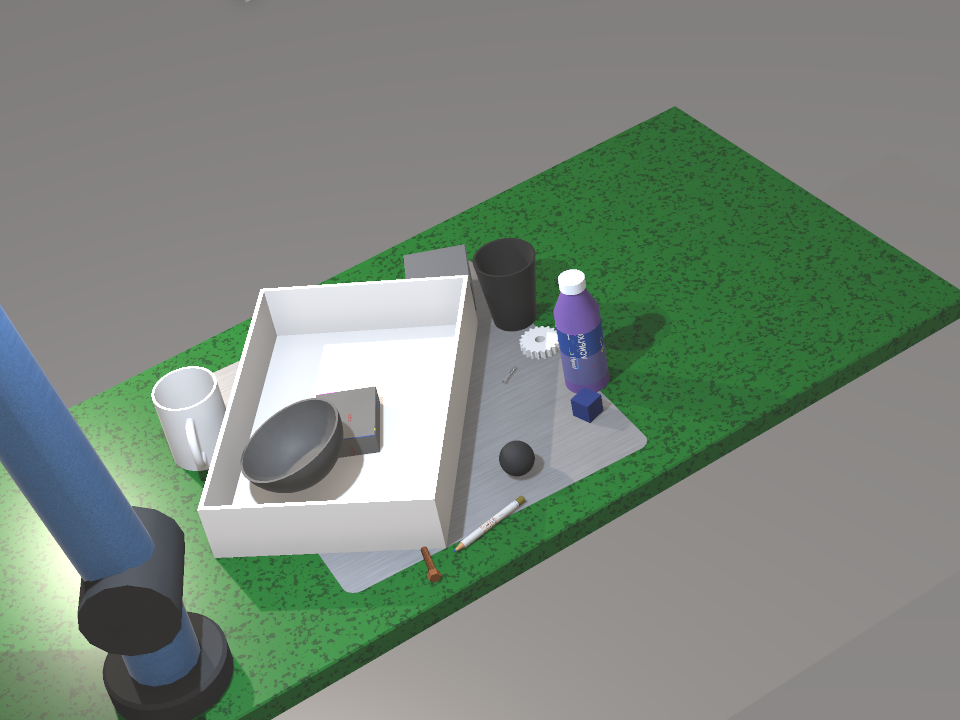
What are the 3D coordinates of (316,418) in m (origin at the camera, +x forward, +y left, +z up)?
(2.082, 0.186, -0.067)

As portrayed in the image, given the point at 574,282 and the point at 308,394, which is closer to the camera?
the point at 574,282

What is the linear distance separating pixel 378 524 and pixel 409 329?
37.3 cm

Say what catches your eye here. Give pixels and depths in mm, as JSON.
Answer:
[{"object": "mug", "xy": [190, 415], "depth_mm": 2075}, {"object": "gear", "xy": [539, 342], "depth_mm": 2193}]

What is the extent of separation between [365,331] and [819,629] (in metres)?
0.916

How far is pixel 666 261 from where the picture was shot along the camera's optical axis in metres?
2.292

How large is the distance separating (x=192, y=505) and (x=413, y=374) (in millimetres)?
309

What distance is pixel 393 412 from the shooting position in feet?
7.053

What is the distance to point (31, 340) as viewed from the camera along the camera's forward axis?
3.601 metres

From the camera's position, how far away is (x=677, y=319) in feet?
7.227

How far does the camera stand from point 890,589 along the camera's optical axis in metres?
2.782

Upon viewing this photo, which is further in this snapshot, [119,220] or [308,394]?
[119,220]

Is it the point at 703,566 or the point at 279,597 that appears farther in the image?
the point at 703,566

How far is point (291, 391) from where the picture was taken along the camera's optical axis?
220.8 centimetres

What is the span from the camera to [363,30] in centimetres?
432.5

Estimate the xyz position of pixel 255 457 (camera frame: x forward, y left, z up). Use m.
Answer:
(2.071, 0.254, -0.110)

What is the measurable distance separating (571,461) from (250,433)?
1.282 feet

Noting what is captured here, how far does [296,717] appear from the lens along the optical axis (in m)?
2.773
